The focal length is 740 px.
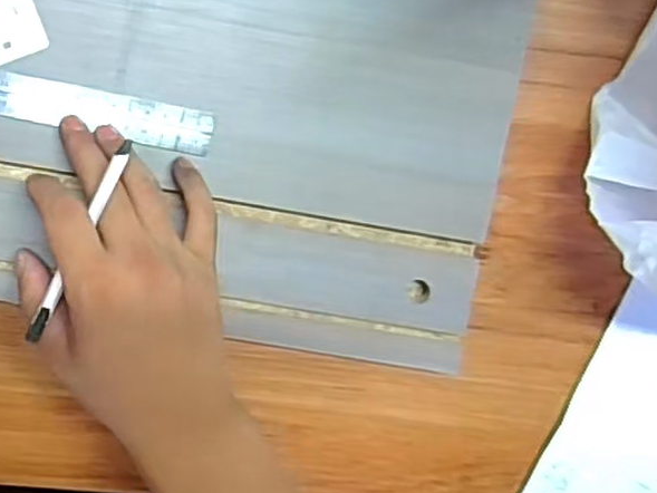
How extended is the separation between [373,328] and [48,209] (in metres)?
0.21

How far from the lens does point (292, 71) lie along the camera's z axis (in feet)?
1.38

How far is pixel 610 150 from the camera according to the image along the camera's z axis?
0.47 meters

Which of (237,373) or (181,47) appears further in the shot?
(237,373)

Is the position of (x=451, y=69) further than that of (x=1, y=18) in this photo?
Yes

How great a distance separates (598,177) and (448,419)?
17.3 centimetres

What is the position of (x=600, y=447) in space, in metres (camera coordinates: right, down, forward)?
(0.163, 0.121, 0.542)

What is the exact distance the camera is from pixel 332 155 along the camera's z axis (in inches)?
17.35

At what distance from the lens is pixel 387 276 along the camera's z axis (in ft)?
1.53

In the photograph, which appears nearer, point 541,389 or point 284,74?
point 284,74

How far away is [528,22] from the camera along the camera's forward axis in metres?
0.45

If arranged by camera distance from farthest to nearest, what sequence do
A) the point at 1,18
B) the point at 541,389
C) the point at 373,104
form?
1. the point at 541,389
2. the point at 373,104
3. the point at 1,18

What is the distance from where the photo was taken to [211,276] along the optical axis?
0.40m

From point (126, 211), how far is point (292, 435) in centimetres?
19.6

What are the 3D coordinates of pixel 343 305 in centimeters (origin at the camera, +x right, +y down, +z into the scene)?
(0.6, 3.3, 46.4)

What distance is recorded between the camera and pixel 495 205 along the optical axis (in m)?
0.49

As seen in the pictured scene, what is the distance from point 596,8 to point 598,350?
21.4cm

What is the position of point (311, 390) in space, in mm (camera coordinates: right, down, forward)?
(-13, 87, 483)

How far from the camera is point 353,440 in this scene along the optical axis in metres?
0.50

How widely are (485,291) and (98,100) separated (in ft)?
0.88

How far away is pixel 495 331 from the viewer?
512 mm

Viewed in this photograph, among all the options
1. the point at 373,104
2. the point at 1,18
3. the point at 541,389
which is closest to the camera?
the point at 1,18

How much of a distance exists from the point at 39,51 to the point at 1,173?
0.08 meters
